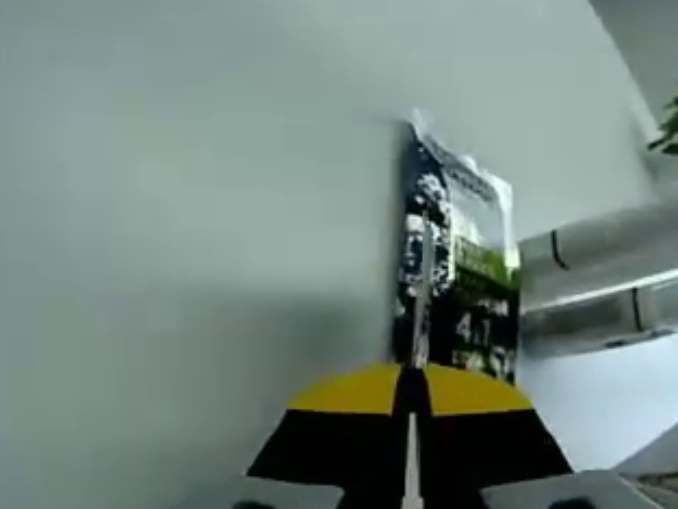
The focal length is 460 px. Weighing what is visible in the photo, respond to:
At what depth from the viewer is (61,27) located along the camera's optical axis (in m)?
0.13

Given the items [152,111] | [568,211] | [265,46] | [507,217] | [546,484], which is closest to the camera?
[546,484]

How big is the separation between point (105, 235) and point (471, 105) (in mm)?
270

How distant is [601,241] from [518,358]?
93 millimetres

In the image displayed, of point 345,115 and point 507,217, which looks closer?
point 345,115

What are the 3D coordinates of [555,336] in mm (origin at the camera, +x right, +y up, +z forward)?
(135, -58, 268)

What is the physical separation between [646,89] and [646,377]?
8.310 ft

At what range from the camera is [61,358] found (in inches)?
4.61

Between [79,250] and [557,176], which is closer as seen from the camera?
[79,250]

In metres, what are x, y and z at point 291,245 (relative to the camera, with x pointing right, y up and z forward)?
(-0.019, 0.003, 0.182)

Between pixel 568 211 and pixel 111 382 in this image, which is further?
pixel 568 211

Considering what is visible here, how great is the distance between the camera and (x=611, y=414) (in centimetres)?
39.1

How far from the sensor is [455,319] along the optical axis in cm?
23.5

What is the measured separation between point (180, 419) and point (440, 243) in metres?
0.16

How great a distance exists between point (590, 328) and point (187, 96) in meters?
0.25

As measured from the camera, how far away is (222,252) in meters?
0.16

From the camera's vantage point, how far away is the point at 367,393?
103mm

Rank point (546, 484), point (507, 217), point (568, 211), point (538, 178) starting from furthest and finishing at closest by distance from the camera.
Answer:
point (568, 211), point (538, 178), point (507, 217), point (546, 484)

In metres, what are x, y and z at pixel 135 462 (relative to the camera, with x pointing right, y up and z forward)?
(-0.065, -0.068, 0.124)

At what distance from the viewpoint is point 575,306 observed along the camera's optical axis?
0.26 meters

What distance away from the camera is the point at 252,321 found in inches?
6.45

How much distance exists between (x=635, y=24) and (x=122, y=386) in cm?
333.5

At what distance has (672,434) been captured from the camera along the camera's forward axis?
1.77m
